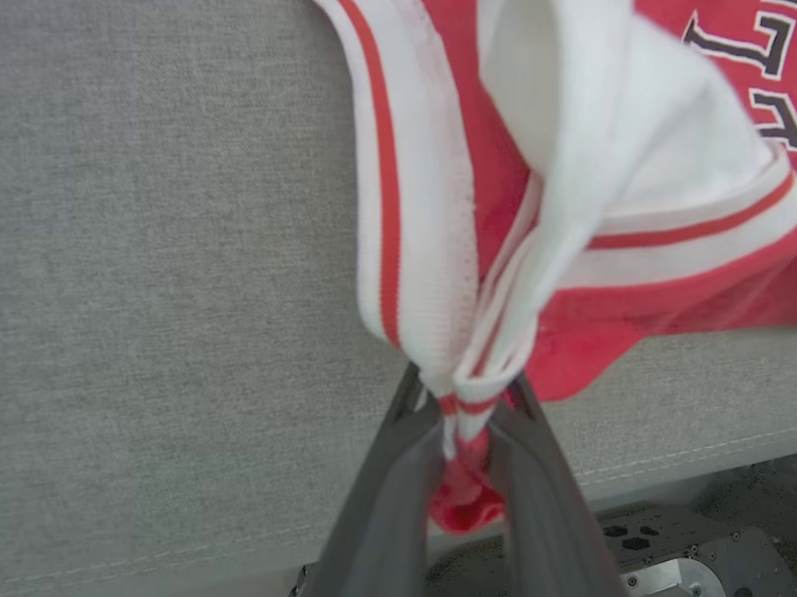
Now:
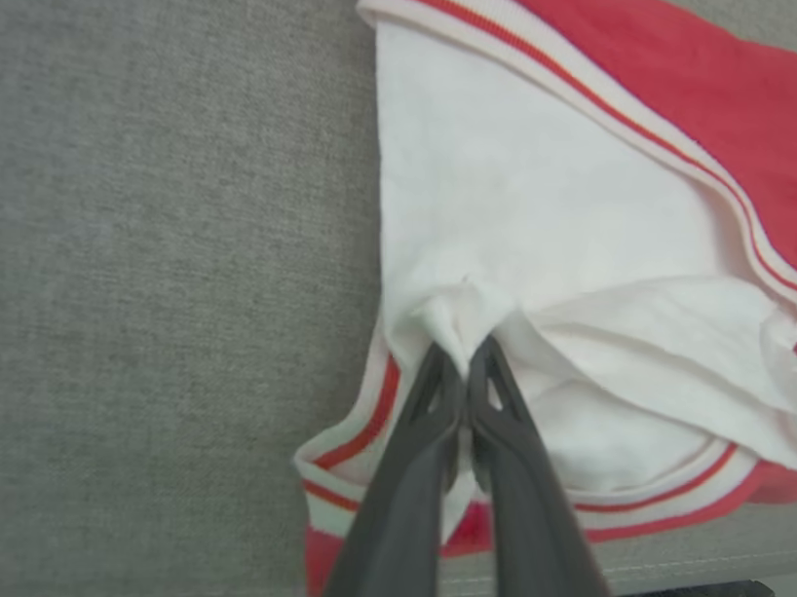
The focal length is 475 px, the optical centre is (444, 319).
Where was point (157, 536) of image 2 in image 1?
[250, 495]
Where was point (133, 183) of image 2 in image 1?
[162, 260]
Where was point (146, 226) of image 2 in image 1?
[180, 288]
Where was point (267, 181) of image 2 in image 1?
[252, 229]
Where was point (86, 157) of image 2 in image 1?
[126, 251]
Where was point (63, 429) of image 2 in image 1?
[169, 437]
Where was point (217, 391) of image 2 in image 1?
[261, 390]
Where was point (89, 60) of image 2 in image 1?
[105, 181]
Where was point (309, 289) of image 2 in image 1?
[305, 302]
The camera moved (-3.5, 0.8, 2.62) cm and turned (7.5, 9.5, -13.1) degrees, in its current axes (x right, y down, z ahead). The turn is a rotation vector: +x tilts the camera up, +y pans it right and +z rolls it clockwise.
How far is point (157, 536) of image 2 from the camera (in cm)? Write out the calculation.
Same point in image 1: (250, 495)
Lens distortion: small
Without the rotation = (250, 495) rotated by (-7.5, -9.5, 13.1) degrees = (86, 524)
Disparity in x = 86 - 157 = -71 px
Pixels from centre = 86 - 444 = -358 px
Depth = (focal length * move right - pixels from centre * move ahead) / disparity = (475 * (-3.5) - (-358) * 2.62) / (-71) = (-1662.5 - (-937.96)) / (-71) = -724.54 / (-71) = 10.2 cm
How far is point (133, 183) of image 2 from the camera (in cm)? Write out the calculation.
Same point in image 1: (162, 260)
Lens distortion: small
Without the rotation = (162, 260) rotated by (-7.5, -9.5, 13.1) degrees = (67, 241)
Disparity in x = 67 - 133 = -66 px
Pixels from centre = 67 - 444 = -377 px
Depth = (focal length * move right - pixels from centre * move ahead) / disparity = (475 * (-3.5) - (-377) * 2.62) / (-66) = (-1662.5 - (-987.74)) / (-66) = -674.76 / (-66) = 10.2 cm
